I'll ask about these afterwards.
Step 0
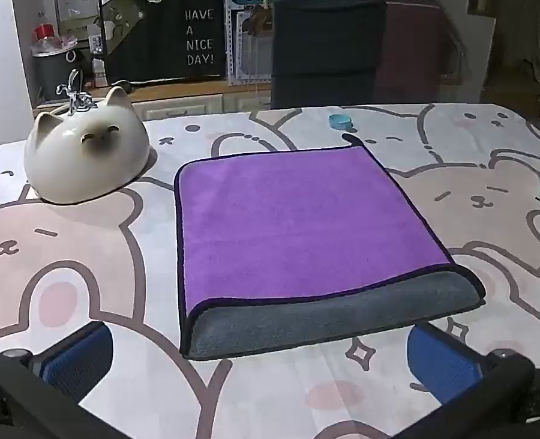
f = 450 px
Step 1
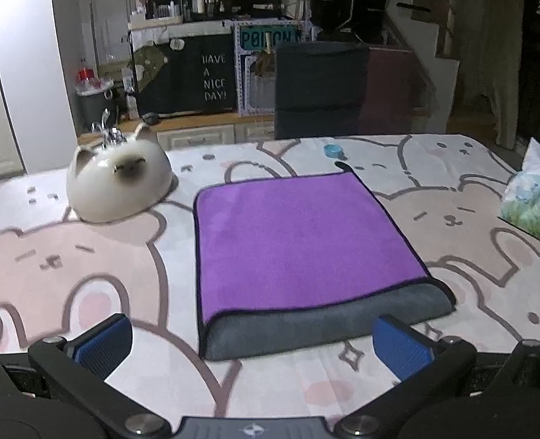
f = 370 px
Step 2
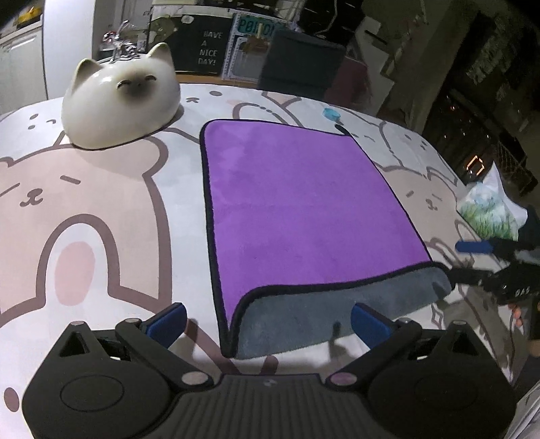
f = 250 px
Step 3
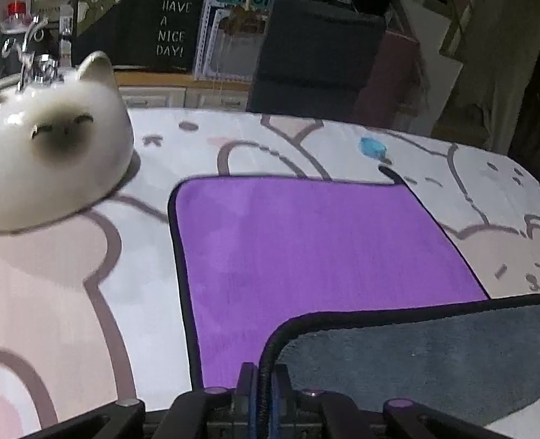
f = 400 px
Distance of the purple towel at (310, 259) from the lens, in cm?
Approximately 33.6 cm
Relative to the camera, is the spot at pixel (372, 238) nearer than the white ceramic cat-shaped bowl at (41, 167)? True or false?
False
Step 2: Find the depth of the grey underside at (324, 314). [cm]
Approximately 20.6 cm
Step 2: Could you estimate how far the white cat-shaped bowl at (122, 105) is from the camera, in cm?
Approximately 22.7 cm
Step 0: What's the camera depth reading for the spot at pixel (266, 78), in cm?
Approximately 227.5 cm
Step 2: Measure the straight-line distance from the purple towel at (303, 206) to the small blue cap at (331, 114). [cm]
Approximately 32.8 cm
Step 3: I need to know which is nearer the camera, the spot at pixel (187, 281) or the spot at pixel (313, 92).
The spot at pixel (187, 281)
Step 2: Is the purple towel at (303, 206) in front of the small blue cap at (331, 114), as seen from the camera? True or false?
True
